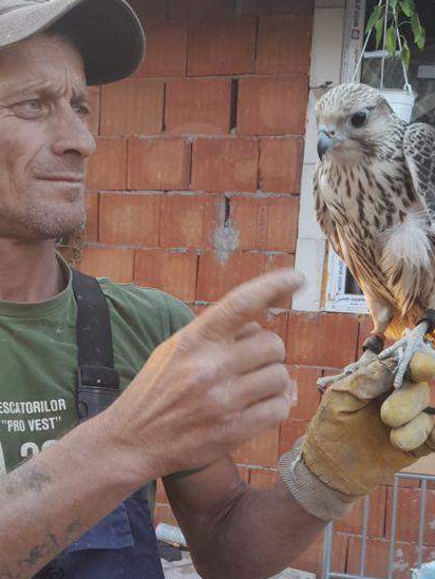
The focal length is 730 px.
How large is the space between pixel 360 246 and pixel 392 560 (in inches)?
85.8

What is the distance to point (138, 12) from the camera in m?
4.40

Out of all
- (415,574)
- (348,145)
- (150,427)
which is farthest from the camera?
(415,574)

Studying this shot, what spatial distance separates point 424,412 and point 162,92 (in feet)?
10.8

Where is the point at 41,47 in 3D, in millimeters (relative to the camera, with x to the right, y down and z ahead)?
(-360, -489, 1570)

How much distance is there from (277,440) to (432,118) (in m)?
1.93

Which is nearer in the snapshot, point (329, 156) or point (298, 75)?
point (329, 156)

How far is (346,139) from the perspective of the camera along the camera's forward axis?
2.19m

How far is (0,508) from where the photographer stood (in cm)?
101

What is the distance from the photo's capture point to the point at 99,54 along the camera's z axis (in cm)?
179

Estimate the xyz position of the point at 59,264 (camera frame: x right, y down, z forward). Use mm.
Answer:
(-366, -56, 1723)

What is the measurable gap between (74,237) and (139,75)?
102 cm

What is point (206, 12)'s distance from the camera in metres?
4.28

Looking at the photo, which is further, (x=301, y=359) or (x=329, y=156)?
(x=301, y=359)

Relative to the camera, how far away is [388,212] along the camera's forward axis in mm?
2201

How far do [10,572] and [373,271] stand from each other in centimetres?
152

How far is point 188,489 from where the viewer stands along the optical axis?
163cm

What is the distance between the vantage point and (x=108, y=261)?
4.49 m

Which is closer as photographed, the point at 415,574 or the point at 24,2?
the point at 24,2

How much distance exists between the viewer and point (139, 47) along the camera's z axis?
1.81 metres

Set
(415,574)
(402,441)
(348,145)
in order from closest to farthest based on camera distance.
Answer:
(402,441)
(348,145)
(415,574)

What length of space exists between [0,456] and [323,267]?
9.48 feet

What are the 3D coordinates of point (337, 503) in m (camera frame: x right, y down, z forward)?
(0.25, 0.45, 1.51)
